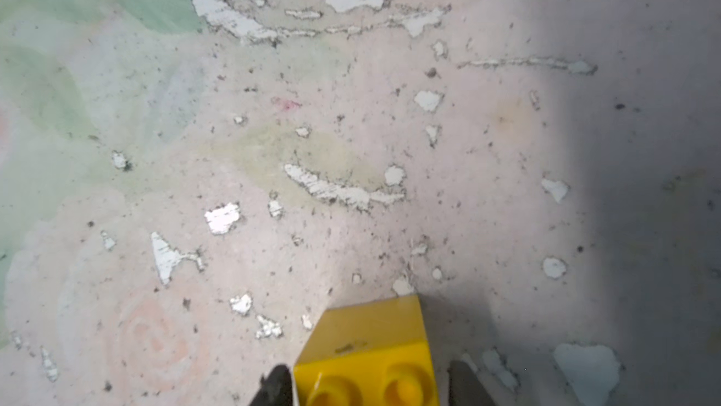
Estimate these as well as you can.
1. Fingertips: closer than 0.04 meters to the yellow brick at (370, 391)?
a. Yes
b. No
a
